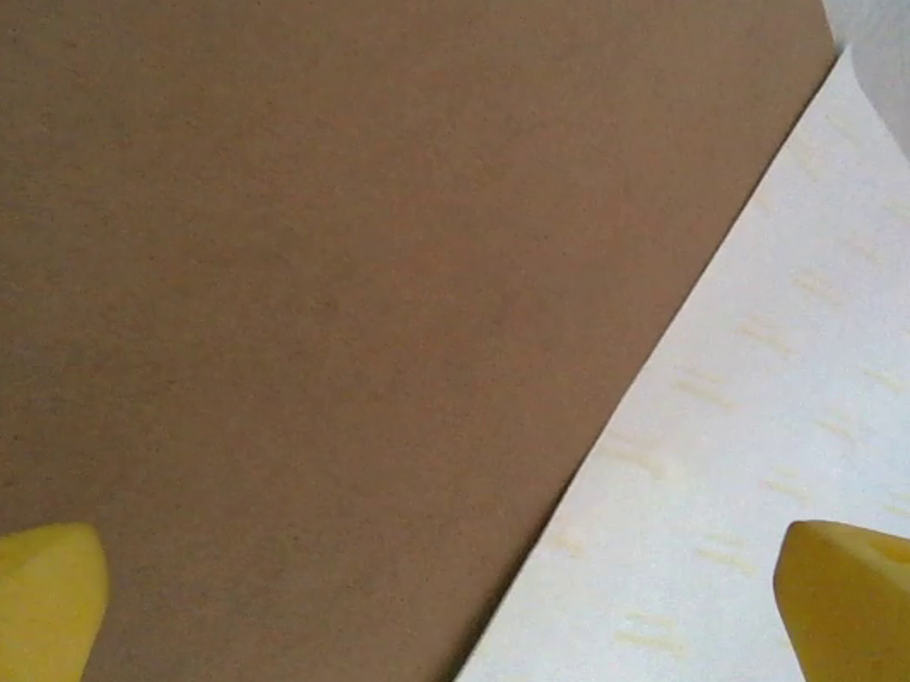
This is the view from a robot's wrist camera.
<question>I need to center on the brown backing board located at <313, 207>. Shift left or right?</question>
<answer>left</answer>
<question>How far does the hand need to go straight ahead to be even with the brown backing board located at <313, 207>? Give it in inches. A rough figure will do. Number only.</question>
<answer>3</answer>
